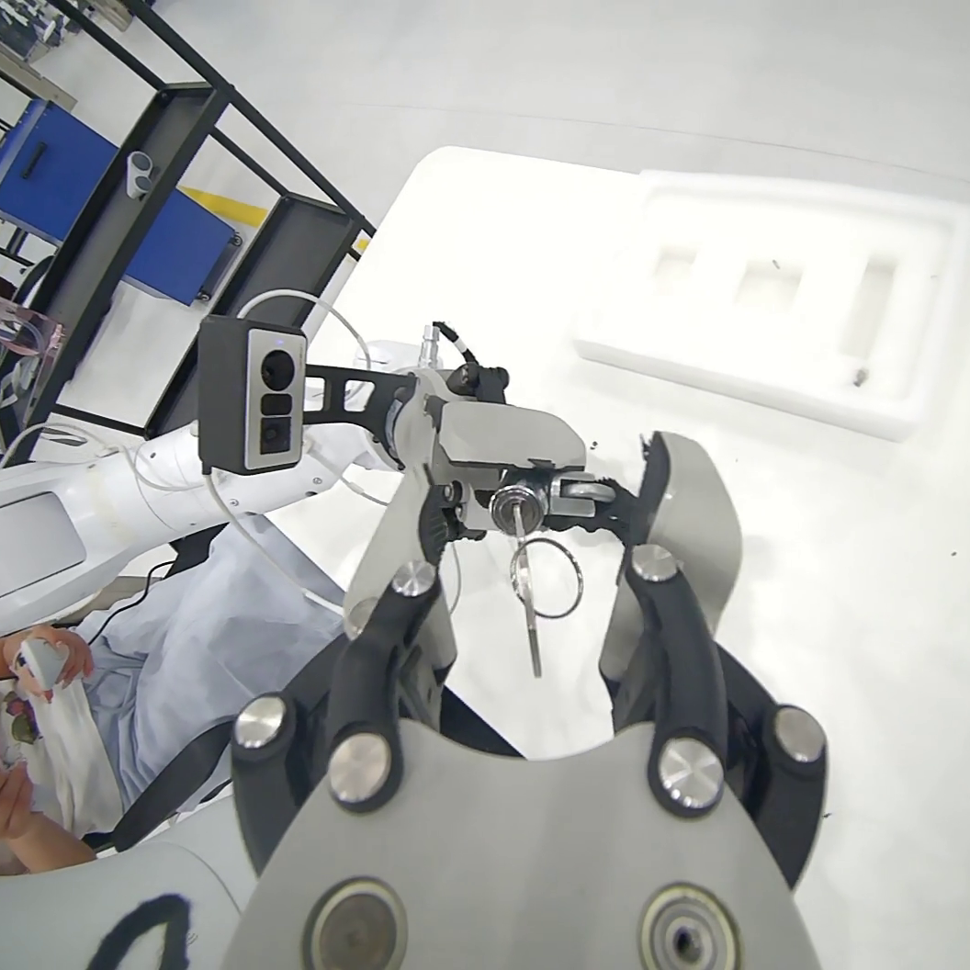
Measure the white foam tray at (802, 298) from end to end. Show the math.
Physical size ≈ 30.3 cm
Opposite edges: (623, 240), (950, 328)
Apparent size = √((950 - 623)² + (328 - 240)²) = 339 px
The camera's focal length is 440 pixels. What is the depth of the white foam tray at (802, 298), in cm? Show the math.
Distance = focal length × physical size / apparent size = 440 × 30.3 / 339 = 39.3 cm
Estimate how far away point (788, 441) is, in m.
0.385
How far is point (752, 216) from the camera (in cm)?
40.5
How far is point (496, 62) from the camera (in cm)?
155.0
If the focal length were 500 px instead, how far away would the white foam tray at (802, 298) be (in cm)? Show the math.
Distance = focal length × physical size / apparent size = 500 × 30.3 / 339 = 44.7 cm
